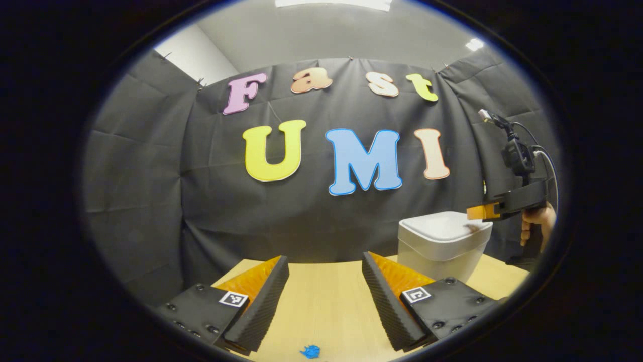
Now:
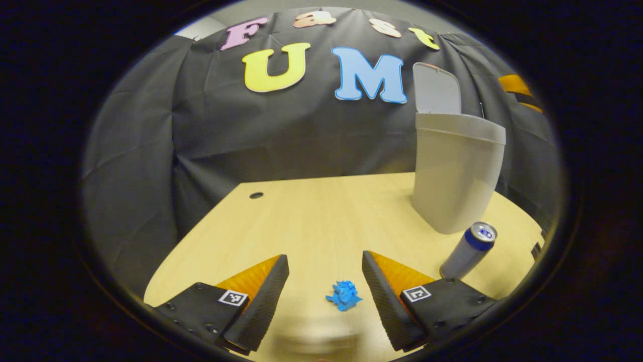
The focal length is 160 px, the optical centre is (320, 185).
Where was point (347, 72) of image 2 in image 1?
[340, 162]
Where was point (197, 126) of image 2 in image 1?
[205, 201]
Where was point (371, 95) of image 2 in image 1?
[365, 186]
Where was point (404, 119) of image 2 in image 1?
[399, 204]
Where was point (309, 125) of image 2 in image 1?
[305, 219]
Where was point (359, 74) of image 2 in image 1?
[353, 162]
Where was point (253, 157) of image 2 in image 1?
[255, 242]
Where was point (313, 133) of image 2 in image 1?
[309, 227]
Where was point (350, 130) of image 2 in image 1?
[344, 223]
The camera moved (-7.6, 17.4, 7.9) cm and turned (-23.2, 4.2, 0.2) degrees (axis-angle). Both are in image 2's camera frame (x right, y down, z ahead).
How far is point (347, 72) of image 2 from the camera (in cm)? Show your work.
In image 1: (340, 162)
Lens distortion: too large to triangulate
Depth by eye ≈ 54.5 cm
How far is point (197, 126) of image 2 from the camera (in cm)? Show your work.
In image 1: (205, 201)
Lens distortion: too large to triangulate
Depth by eye ≈ 63.7 cm
